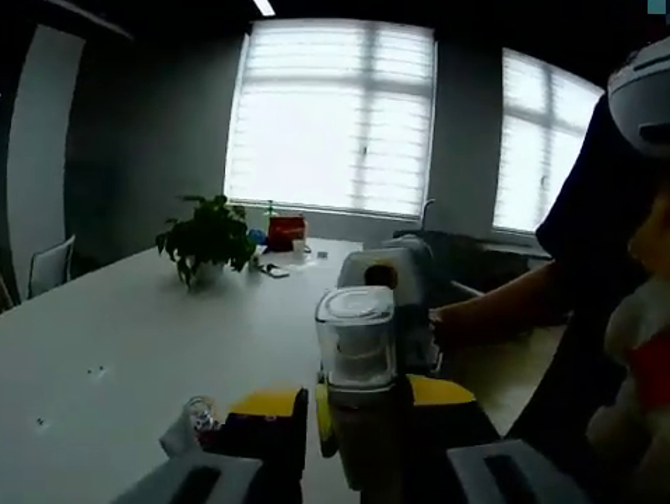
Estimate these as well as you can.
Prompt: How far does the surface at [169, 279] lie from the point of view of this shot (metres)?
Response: 1.086 metres.

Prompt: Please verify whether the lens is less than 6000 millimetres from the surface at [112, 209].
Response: Yes.

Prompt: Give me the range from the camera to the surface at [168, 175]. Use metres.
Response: 2.500 metres.

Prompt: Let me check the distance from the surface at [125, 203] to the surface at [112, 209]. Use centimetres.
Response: 22.3 centimetres.

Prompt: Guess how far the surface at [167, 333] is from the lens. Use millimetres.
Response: 704 millimetres.

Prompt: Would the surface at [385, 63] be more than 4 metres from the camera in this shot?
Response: No.

